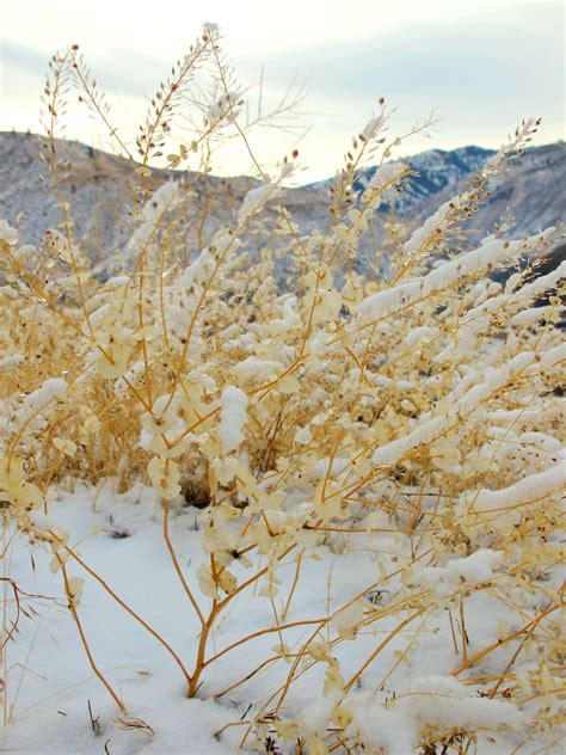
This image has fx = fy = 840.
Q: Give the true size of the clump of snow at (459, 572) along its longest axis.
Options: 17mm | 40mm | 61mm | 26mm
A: 61mm
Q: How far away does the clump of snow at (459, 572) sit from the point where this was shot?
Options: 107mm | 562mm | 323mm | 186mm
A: 562mm
